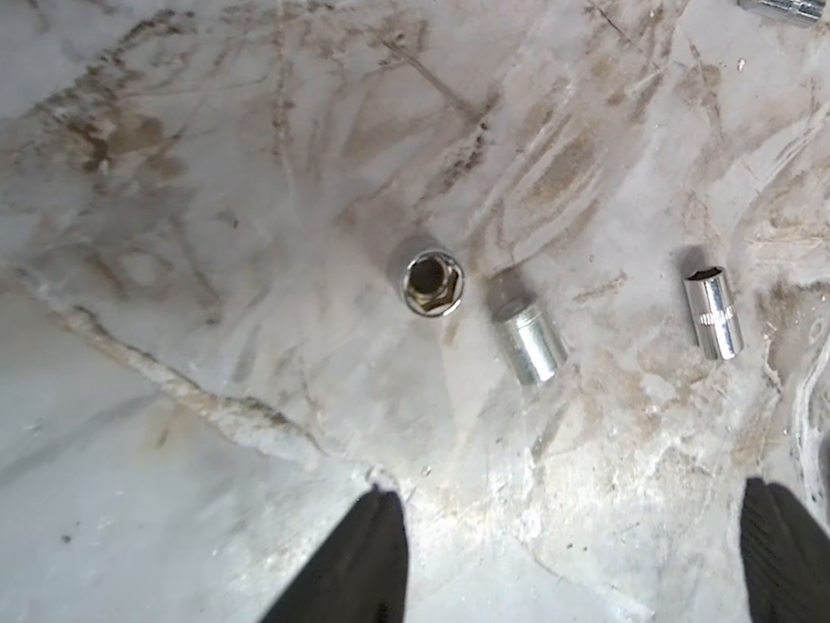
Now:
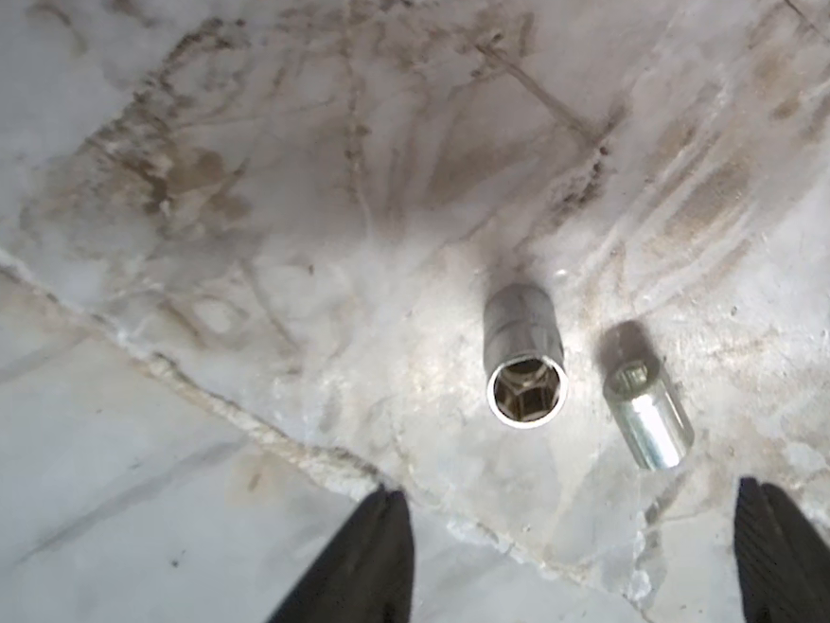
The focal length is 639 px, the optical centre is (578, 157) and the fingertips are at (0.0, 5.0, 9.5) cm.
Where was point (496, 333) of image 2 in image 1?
[398, 278]
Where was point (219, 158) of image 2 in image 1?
[159, 124]
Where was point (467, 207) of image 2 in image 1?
[375, 170]
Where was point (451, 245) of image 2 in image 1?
[361, 202]
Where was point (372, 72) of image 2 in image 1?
[299, 58]
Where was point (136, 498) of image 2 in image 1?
[33, 464]
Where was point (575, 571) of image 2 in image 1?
[471, 515]
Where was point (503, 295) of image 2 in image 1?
[405, 246]
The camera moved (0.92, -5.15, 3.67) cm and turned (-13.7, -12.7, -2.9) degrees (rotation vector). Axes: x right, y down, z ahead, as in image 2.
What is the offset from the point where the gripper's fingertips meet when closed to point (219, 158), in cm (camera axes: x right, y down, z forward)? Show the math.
In image 1: (159, 124)
Lens distortion: small
Corrected for the turn = (159, 124) rotated by (13.7, 12.7, 2.9) degrees = (332, -39)
Disparity in y = -39 − 158 = -197 px
Pixels from centre = -39 − 157 = -196 px
Depth = (focal length × move down − pixels from centre × move ahead) ÷ disparity = (639 × (-5.15) − (-196) × 3.67) ÷ (-197) = (-3290.85 − (-719.32)) ÷ (-197) = -2571.53 ÷ (-197) = 13.1 cm
Right of the camera = (x − centre x) × depth ÷ focal length = (219 − 578) × 13.1 ÷ 639 = -7.4 cm
Down from the camera = (y − centre y) × depth ÷ focal length = (158 − 157) × 13.1 ÷ 639 = 0.0 cm
From the fingertips = (right, down, depth) − fingertips = (-7.4, 0.0, 13.1) − (0.0, 5.0, 9.5) = (-7.4, -5.0, 3.6) cm
If I closed now, would that point be between the fingertips? no
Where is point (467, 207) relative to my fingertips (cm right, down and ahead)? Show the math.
In image 1: (375, 170)
Lens distortion: small
Corrected for the turn = (375, 170) rotated by (13.7, 12.7, 2.9) degrees = (524, 11)
Disparity in y = 11 − 207 = -196 px
Pixels from centre = 11 − 157 = -146 px
Depth = (focal length × move down − pixels from centre × move ahead) ÷ disparity = (639 × (-5.15) − (-146) × 3.67) ÷ (-196) = (-3290.85 − (-535.82)) ÷ (-196) = -2755.03 ÷ (-196) = 14.1 cm
Right of the camera = (x − centre x) × depth ÷ focal length = (467 − 578) × 14.1 ÷ 639 = -2.4 cm
Down from the camera = (y − centre y) × depth ÷ focal length = (207 − 157) × 14.1 ÷ 639 = 1.1 cm
From the fingertips = (right, down, depth) − fingertips = (-2.4, 1.1, 14.1) − (0.0, 5.0, 9.5) = (-2.4, -3.9, 4.6) cm
If I closed now, would that point be between the fingertips? no
